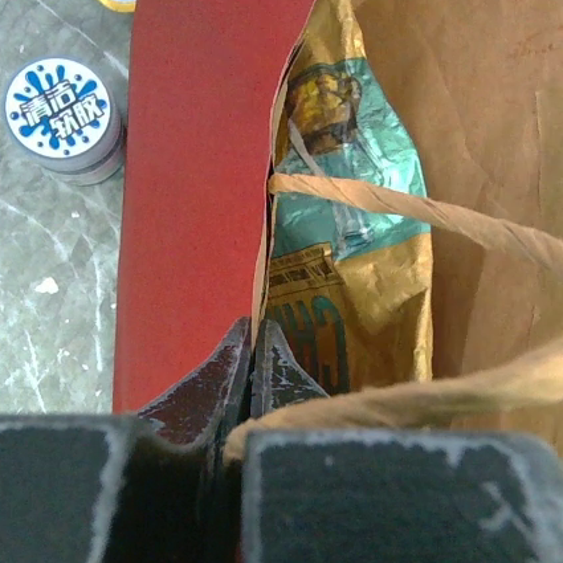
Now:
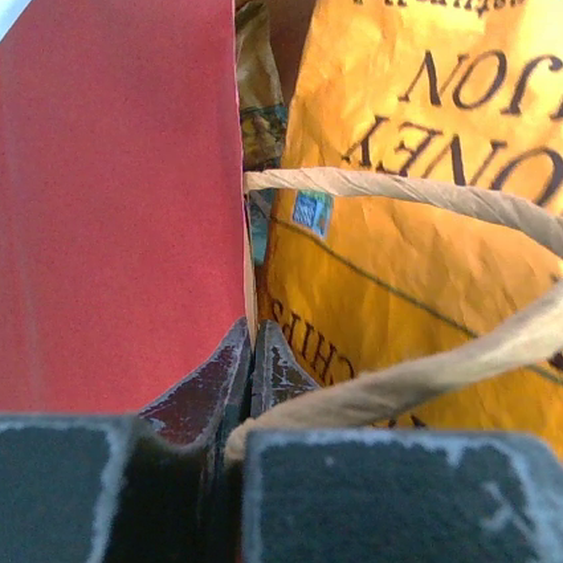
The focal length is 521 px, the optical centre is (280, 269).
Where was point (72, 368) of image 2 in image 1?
hidden
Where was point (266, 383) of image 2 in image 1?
on the gripper
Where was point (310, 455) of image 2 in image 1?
on the gripper
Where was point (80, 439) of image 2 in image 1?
on the gripper
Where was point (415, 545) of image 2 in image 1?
on the gripper
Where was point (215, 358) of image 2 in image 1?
on the gripper
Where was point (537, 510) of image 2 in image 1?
on the gripper
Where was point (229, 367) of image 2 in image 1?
on the gripper
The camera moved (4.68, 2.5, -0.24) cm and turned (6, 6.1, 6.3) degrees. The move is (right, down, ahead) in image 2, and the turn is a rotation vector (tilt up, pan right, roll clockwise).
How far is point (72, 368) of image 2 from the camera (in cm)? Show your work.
In image 1: hidden, so can't triangulate
Depth ≈ 23.3 cm
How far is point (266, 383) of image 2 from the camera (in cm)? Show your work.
In image 1: it moves with the camera, so can't triangulate
Depth ≈ 9.6 cm
